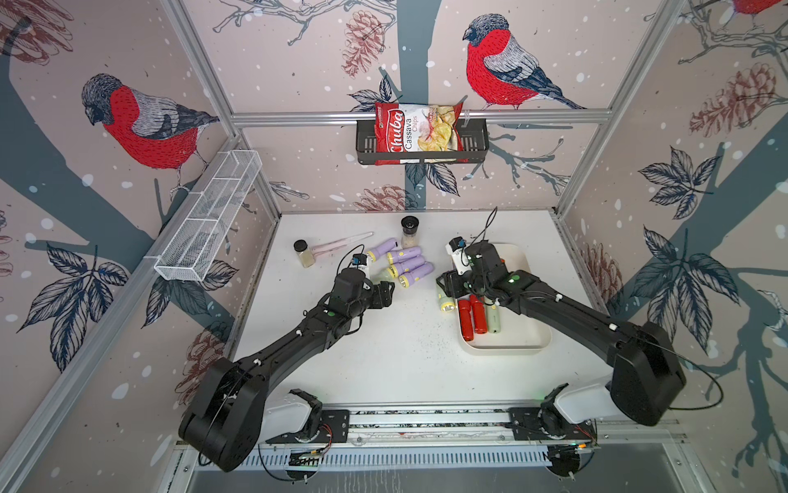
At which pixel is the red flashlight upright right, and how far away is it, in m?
(464, 307), 0.918 m
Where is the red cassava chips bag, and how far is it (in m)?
(399, 127), 0.886 m
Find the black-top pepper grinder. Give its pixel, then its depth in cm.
(409, 224), 103.8 cm
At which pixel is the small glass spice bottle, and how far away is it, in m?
(301, 246), 1.000 m
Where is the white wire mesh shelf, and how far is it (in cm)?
(188, 256), 70.7 cm
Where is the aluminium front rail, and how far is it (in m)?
(473, 427), 0.757 m
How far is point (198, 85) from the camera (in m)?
0.841
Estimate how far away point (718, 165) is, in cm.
63.0
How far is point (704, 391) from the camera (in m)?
0.682
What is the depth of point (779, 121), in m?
0.526
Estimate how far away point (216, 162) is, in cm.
87.8
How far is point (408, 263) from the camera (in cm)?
103.7
